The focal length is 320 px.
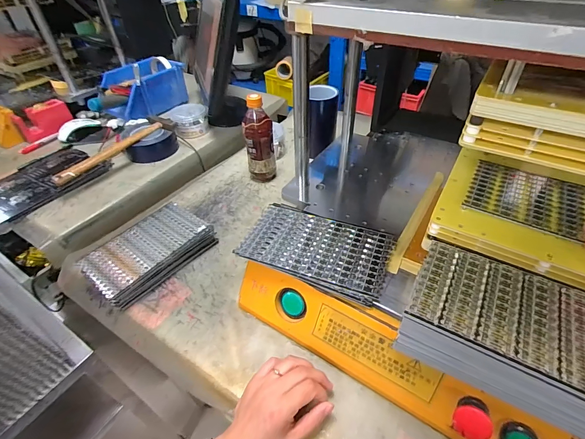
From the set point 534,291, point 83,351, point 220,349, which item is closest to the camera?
point 534,291

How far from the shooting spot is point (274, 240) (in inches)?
18.48

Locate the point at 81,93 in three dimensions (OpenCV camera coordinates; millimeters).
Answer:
(-673, -402, 1024)

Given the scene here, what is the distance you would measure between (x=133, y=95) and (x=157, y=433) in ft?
3.416

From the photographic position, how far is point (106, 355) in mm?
1162

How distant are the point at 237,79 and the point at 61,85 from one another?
152.9 cm

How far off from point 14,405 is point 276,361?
16.70 inches

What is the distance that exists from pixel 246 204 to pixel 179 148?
0.335 m

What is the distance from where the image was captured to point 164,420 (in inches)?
40.99

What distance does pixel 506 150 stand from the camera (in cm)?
30.3

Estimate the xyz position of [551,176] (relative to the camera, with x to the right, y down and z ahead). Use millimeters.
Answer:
(356, -59, 442)

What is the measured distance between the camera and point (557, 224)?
0.368 m

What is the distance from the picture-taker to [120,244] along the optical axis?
0.560 m

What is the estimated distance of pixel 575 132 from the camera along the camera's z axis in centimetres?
26.7

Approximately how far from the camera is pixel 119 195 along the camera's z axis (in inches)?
29.23

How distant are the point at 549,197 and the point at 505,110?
0.199 meters

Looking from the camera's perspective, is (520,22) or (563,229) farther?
(563,229)

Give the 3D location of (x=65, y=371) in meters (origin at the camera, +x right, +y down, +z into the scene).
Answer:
(-0.386, 0.259, 0.545)

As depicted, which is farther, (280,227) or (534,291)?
(280,227)

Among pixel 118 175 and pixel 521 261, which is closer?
pixel 521 261

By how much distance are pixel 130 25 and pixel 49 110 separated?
0.437m

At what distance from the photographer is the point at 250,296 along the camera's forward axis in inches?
18.76

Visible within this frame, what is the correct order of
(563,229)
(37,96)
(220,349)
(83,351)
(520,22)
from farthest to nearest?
1. (37,96)
2. (83,351)
3. (220,349)
4. (563,229)
5. (520,22)
